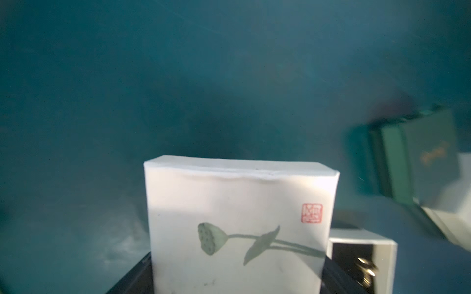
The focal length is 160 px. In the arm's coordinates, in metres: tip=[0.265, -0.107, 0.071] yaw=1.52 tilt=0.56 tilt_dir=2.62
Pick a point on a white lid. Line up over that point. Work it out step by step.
White lid: at (239, 216)
Going straight down, the gripper lands at: (233, 249)
Error right in the picture ≈ -0.005 m, ignoring height (the point only appears right of the landing spot because of the viewpoint)
Error up in the picture ≈ 0.027 m
Picture right, in the arm's axes = (cos(yaw), sin(yaw)) = (cos(1.52), sin(1.52)) = (0.051, 0.999)
Picture up, in the arm's axes = (-sin(yaw), cos(yaw)) = (-0.999, 0.051)
Move = error right × picture right + error up × picture up = -0.005 × (0.051, 0.999) + 0.027 × (-0.999, 0.051) = (-0.027, -0.004) m
Goal = tip + move = (0.265, -0.107) + (-0.027, -0.004) = (0.238, -0.111) m
Distance to move = √((-0.027)² + (-0.004)²) = 0.027 m
Lined up already (within 0.02 m)? 0.027 ≥ 0.02, so no
